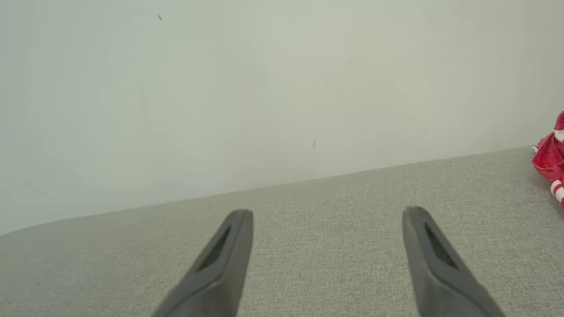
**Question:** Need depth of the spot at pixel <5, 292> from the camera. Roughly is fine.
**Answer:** around 422 millimeters

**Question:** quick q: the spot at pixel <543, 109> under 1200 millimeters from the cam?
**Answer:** yes

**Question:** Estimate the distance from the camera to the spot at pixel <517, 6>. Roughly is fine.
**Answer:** around 519 millimeters

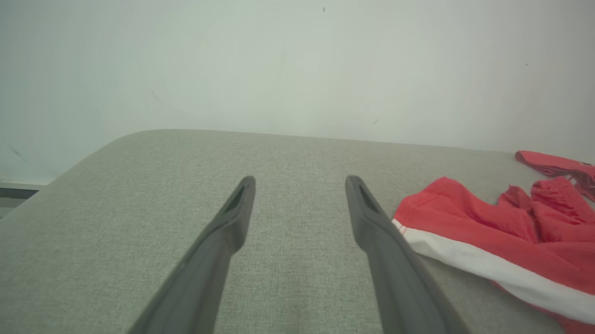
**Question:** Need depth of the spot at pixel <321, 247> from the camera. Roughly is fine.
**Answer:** around 229 millimeters

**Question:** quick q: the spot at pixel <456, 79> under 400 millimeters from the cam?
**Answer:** no

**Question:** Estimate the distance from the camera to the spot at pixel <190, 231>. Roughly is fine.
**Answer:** around 232 millimeters

